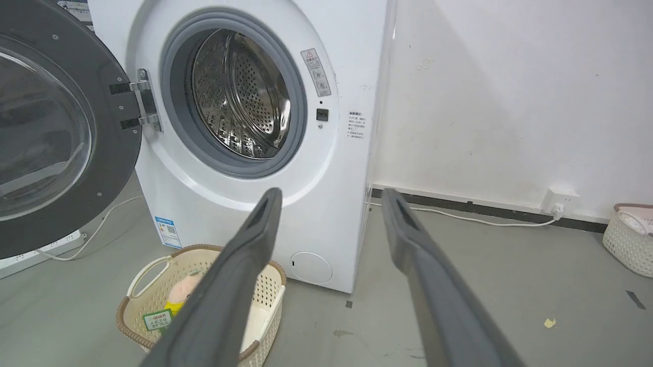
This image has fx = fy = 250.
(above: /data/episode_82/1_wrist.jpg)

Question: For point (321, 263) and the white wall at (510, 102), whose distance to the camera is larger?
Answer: the white wall at (510, 102)

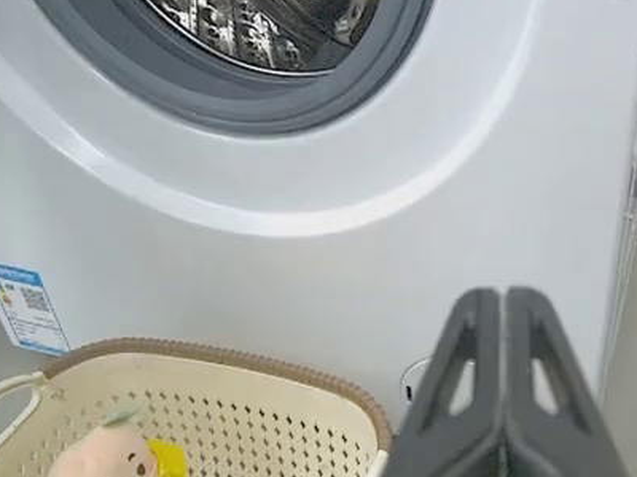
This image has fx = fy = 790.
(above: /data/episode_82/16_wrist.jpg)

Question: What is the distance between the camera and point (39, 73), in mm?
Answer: 681 millimetres

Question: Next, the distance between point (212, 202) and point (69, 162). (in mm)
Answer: 123 millimetres

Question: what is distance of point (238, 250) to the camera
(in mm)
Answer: 665 millimetres

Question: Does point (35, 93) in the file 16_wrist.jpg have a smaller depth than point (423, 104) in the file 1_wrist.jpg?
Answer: yes

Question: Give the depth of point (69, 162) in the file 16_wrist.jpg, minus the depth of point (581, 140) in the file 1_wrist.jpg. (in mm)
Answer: -111 millimetres

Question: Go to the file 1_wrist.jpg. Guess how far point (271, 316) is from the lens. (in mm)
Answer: 447 millimetres

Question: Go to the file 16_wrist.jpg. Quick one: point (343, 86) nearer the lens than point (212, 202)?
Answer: yes

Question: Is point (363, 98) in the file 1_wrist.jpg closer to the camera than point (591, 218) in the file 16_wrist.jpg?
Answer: yes

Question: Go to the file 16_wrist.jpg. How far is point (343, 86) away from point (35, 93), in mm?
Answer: 274 millimetres

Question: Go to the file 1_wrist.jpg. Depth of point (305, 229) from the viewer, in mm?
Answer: 586 millimetres

